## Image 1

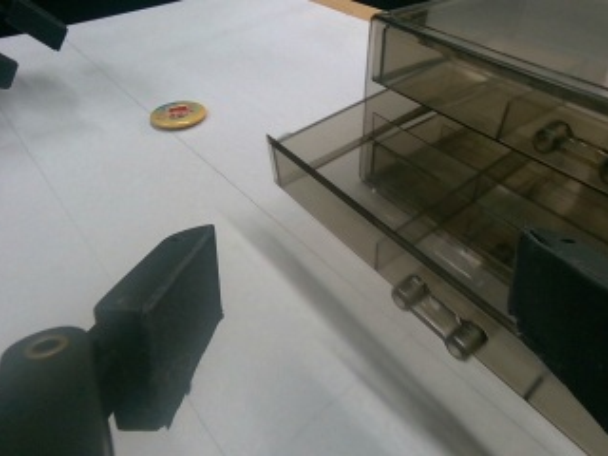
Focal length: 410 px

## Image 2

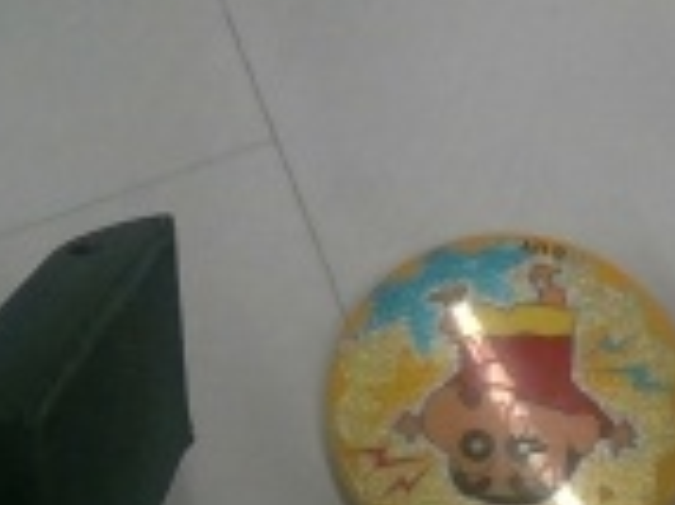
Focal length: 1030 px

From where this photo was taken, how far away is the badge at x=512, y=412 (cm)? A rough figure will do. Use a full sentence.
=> The badge at x=512, y=412 has a depth from the camera of 12 centimetres.
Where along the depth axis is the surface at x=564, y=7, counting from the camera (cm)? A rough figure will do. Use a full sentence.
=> From where the picture was taken, the surface at x=564, y=7 is about 15 centimetres away.
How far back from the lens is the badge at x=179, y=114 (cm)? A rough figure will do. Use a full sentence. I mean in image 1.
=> Judging by eye, the badge at x=179, y=114 is 33 centimetres from the camera.
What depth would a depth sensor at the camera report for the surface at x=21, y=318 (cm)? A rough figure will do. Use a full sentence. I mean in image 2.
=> Relative to the camera, the surface at x=21, y=318 sits at a depth of 8 centimetres.
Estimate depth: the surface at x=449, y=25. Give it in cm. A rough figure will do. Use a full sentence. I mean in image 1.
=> The distance between the lens and the surface at x=449, y=25 is 19 centimetres.
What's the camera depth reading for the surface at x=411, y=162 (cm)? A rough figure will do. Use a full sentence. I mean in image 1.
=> The surface at x=411, y=162 lies at roughly 23 centimetres from the camera.
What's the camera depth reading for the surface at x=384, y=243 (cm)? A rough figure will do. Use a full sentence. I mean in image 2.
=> From the lens, the surface at x=384, y=243 is about 14 centimetres away.
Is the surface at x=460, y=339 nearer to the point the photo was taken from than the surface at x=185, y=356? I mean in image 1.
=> No
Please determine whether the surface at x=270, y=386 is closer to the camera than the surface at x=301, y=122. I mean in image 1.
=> Yes
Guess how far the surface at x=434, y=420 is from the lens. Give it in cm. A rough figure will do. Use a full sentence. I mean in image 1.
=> The z-distance from the camera to the surface at x=434, y=420 is 16 centimetres.
